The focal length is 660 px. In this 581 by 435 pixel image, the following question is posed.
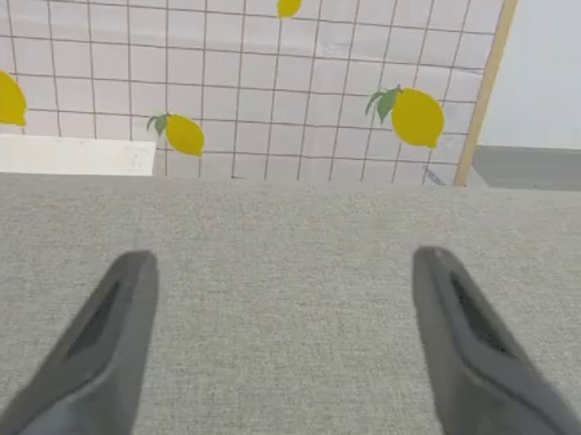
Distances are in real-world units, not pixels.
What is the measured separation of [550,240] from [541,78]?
0.73 meters

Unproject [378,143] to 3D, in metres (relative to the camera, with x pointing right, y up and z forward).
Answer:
(0.115, 0.099, 0.880)

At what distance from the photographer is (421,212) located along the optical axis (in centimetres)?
38.2

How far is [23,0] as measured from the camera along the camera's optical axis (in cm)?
73.0

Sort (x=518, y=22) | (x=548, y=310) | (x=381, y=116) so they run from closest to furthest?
(x=548, y=310) → (x=381, y=116) → (x=518, y=22)

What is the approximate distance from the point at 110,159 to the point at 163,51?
0.476 ft

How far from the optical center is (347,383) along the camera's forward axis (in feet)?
0.84

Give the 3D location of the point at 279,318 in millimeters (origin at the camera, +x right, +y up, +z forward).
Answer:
(-5, -44, 286)

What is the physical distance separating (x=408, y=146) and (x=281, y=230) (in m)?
0.57

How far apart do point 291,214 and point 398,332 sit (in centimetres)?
10.5

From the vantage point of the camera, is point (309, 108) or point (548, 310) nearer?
point (548, 310)

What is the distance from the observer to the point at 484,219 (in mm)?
381

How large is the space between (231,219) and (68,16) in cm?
51.0

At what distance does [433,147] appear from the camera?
890 mm

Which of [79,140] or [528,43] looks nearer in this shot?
[79,140]

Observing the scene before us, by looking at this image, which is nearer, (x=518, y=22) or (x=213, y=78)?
(x=213, y=78)

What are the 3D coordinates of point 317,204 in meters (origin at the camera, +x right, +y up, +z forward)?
(0.015, 0.008, 0.375)

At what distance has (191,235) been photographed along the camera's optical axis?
334mm

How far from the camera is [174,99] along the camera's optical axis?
2.676 feet

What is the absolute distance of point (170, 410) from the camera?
0.779 feet

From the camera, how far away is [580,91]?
1.04 metres

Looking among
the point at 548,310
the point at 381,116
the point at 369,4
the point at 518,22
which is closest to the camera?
the point at 548,310

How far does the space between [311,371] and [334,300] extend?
0.153 ft
